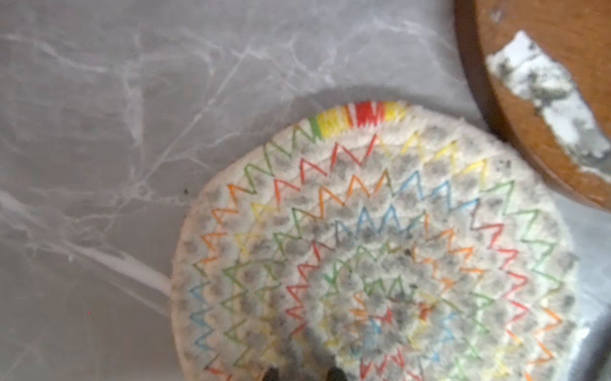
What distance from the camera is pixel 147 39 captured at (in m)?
0.09

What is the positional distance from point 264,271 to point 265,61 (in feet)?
0.17

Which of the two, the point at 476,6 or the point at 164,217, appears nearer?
the point at 476,6

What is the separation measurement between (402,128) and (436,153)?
1.0 centimetres

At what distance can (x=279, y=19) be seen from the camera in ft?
0.29

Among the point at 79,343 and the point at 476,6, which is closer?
the point at 476,6

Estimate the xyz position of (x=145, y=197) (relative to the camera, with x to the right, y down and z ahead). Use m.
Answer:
(-0.044, 0.002, 0.096)

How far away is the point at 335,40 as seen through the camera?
0.09 metres

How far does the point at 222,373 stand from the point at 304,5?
3.70 inches

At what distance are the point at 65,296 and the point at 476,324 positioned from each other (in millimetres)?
115

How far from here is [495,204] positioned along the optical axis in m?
0.09

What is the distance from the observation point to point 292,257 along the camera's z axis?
91 millimetres

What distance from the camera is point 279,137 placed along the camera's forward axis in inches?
3.42

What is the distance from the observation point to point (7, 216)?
0.322ft

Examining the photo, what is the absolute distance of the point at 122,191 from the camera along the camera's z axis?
0.316 ft

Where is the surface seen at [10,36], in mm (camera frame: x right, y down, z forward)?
(-76, -37, 91)

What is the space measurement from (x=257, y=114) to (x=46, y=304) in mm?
81

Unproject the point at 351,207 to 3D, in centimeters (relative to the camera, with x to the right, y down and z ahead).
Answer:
(1.1, 0.4, 8.8)

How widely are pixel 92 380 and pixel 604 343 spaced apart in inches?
5.87

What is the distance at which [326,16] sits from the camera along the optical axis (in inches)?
3.45
